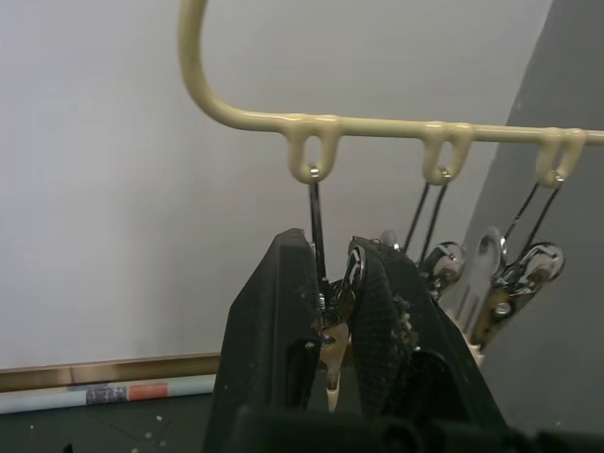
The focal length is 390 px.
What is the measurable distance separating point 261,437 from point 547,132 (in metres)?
0.184

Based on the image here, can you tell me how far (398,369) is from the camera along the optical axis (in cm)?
6.5

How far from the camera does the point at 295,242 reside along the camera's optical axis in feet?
0.279

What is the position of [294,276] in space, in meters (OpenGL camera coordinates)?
(-0.001, -0.009, -0.073)

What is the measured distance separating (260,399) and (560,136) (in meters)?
0.183

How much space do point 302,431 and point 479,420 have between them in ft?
0.098

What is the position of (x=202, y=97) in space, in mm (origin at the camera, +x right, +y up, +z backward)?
(-32, 42, -125)

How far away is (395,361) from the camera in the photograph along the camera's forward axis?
6.6cm

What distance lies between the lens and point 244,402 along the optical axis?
0.185 feet

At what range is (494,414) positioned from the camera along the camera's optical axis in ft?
0.199

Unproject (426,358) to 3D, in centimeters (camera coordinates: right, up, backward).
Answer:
(2.1, -2.2, -6.4)

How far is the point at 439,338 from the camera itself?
0.066 m

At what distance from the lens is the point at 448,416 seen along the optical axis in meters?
0.062

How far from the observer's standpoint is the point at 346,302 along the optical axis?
0.095 m

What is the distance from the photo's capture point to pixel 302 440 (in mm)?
46

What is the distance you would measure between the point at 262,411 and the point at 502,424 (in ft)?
0.127
